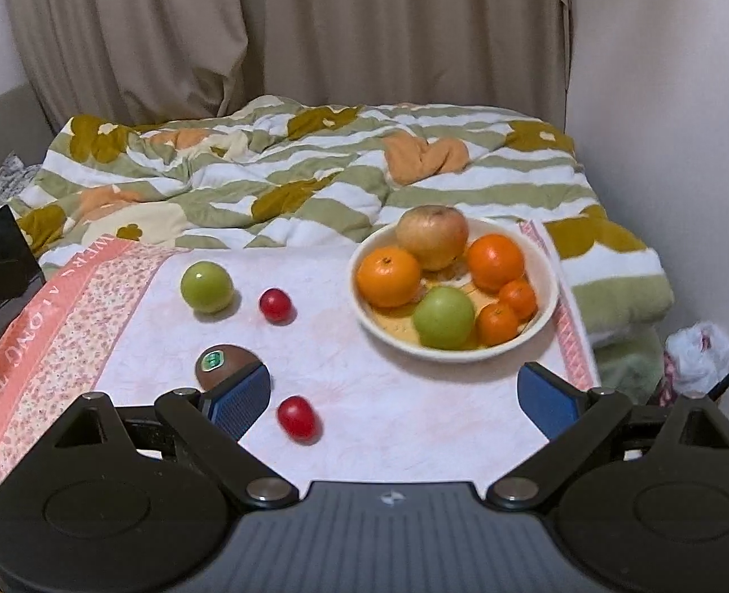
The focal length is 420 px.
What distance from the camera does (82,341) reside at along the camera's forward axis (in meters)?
0.409

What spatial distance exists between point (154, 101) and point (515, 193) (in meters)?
1.308

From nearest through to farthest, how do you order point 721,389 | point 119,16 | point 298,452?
point 298,452 < point 721,389 < point 119,16

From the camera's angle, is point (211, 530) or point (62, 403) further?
point (62, 403)

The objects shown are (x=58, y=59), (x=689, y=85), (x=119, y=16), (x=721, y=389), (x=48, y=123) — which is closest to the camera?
(x=721, y=389)

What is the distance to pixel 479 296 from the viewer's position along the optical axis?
0.403m

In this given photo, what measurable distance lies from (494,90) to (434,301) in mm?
1357

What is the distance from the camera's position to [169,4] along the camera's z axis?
3.491ft

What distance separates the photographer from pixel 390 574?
0.043m

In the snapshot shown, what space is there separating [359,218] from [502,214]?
288 millimetres

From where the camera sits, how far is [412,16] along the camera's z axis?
1184 mm

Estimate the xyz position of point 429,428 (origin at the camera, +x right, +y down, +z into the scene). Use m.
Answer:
(0.050, 0.103, 0.316)

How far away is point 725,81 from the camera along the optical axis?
1.531ft

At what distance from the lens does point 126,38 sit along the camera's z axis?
1.135m

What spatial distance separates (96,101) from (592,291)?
1.798 m

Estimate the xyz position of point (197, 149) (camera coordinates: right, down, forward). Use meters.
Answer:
(-0.469, -0.400, 1.061)

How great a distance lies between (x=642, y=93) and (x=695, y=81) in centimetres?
21.6

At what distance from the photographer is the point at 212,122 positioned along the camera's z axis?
1289mm

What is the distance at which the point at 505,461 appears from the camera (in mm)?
286

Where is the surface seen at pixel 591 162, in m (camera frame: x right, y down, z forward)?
(0.694, -0.407, 1.119)

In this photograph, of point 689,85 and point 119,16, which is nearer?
point 689,85

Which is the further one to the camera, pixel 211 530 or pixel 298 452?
pixel 298 452

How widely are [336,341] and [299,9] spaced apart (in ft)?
4.281
